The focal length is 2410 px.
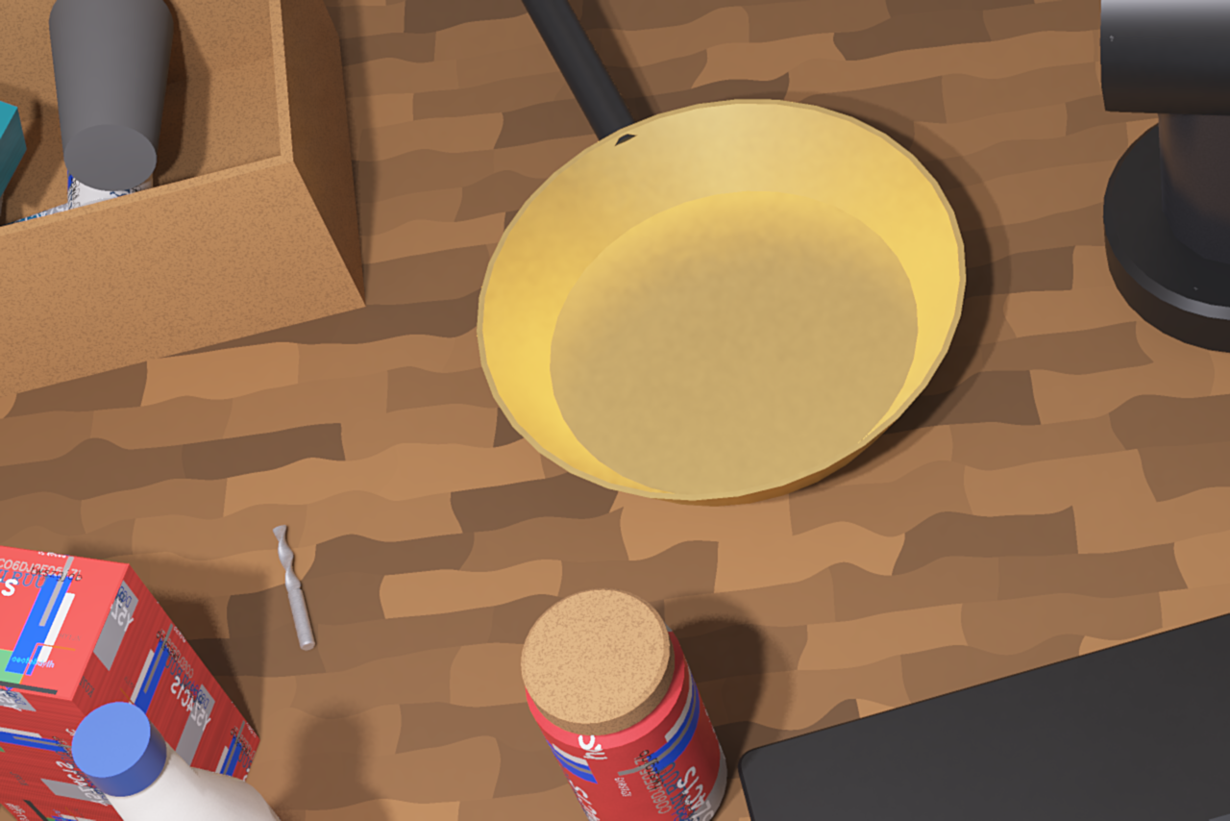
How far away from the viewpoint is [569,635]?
0.983 meters

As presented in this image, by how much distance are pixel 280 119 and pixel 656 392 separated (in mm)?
229

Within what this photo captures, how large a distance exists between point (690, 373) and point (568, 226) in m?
0.107

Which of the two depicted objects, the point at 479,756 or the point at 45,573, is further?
the point at 479,756

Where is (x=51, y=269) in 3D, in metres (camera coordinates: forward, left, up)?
(1.211, 0.283, 0.071)

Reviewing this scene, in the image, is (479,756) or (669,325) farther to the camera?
(669,325)

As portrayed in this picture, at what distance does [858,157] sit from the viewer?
1.213m

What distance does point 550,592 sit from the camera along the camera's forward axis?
1.146 m

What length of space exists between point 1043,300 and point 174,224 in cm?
42.9

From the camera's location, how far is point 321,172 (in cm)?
123.6

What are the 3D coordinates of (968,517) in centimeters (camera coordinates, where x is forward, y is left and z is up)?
(112.0, -16.4, -5.0)

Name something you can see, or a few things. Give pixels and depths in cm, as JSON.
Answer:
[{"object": "jar", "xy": [622, 710], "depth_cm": 96.0}, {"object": "pan", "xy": [716, 292], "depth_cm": 122.0}]

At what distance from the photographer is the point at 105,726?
88.1 cm

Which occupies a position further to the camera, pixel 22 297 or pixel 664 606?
pixel 22 297

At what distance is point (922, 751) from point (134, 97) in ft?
1.758

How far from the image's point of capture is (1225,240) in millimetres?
1112

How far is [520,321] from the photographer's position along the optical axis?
1.211m

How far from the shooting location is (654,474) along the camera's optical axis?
1.166m
